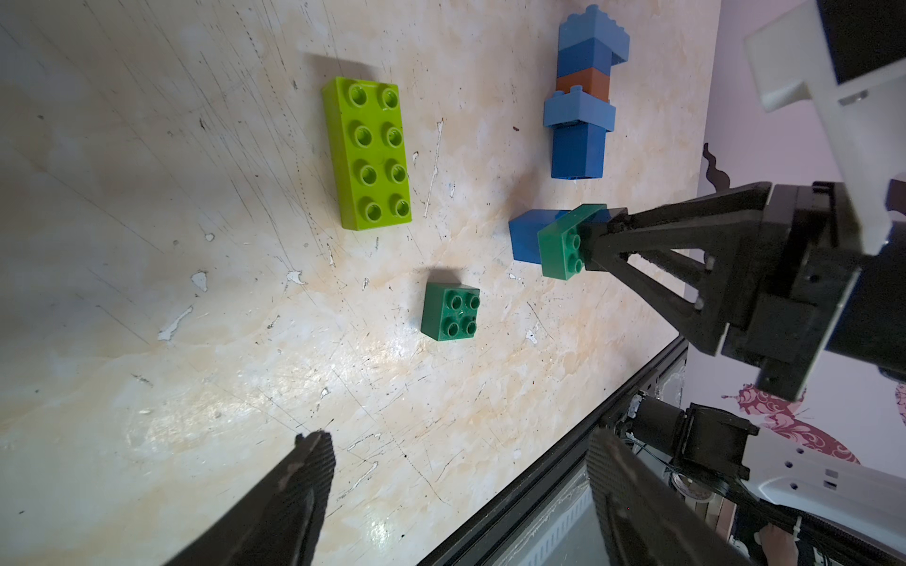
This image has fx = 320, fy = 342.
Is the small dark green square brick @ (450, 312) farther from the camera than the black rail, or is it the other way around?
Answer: I think the black rail.
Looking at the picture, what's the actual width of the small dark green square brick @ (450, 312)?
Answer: About 0.036 metres, judging by the image.
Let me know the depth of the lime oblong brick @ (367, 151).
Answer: Close to 0.149 metres.
